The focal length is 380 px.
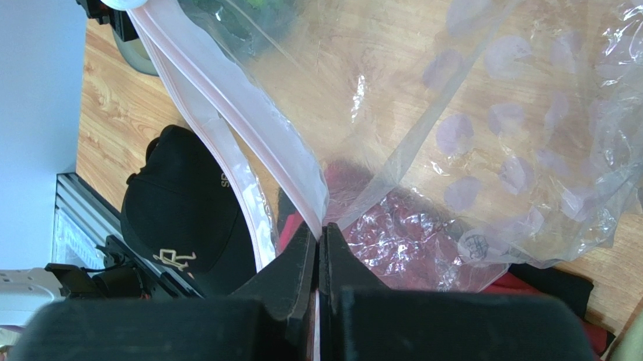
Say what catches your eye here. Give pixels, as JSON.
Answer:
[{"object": "zipper", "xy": [228, 108]}]

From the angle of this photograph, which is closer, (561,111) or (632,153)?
(632,153)

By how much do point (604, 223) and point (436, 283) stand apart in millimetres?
129

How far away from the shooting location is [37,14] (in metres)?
0.59

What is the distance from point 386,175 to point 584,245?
0.16 metres

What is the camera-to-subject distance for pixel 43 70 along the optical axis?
2.107ft

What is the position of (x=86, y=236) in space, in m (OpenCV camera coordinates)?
(-0.459, 0.109, 0.722)

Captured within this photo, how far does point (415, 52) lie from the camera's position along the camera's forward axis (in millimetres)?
326

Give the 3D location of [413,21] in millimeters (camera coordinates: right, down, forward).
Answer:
(78, -137, 324)

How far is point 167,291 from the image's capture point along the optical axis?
1.891 feet

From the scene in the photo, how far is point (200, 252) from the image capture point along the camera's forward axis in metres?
0.44

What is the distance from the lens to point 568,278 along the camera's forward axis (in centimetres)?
28.3

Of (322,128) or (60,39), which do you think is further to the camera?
(60,39)

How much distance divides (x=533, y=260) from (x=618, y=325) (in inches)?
2.77

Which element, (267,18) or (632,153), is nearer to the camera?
(632,153)

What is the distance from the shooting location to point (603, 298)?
10.92 inches

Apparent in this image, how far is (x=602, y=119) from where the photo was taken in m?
0.26

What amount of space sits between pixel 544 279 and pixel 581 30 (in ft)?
0.60
